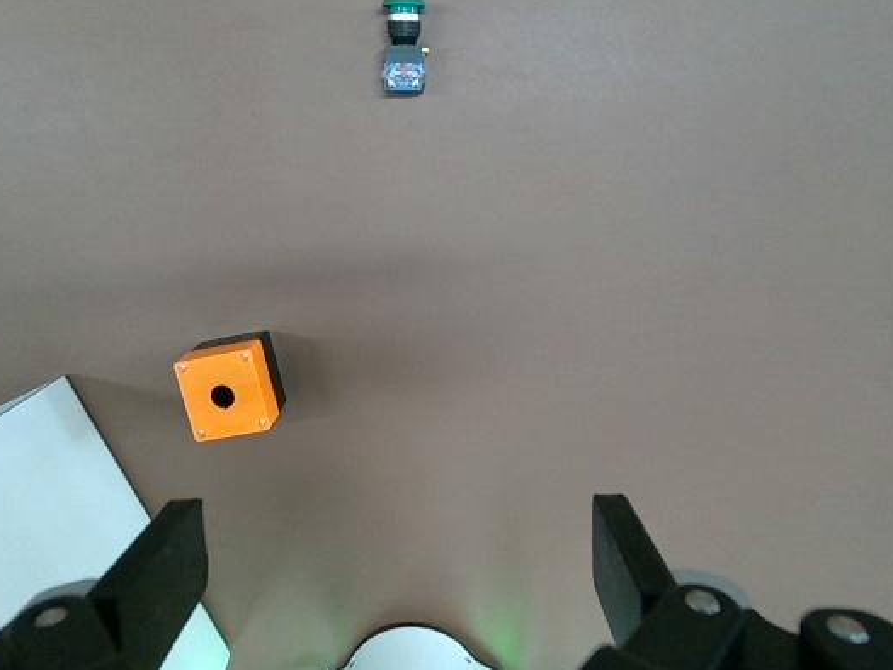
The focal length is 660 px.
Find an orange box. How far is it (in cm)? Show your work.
Pixel: (228, 376)
Opposite edges: (183, 396), (280, 377)
Size in pixels = sqrt((280 - 183)^2 + (396 - 377)^2) = 99 px
Physical size ≈ 8.8 cm
Distance from the camera = focal length * physical size / size in pixels = 660 * 8.8 / 99 = 58.7 cm
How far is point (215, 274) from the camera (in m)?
0.634
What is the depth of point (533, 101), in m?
0.597
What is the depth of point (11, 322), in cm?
64.5
